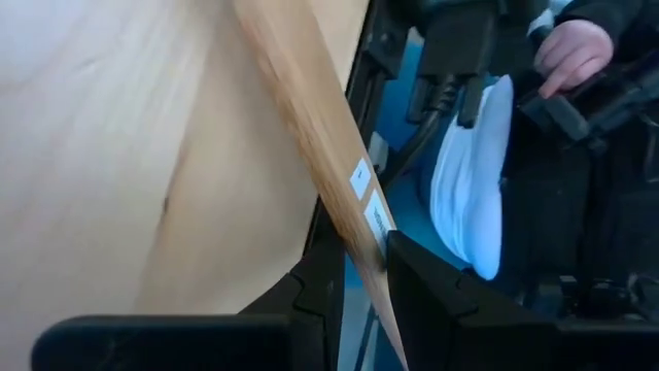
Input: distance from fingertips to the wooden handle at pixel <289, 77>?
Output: 6.1 cm
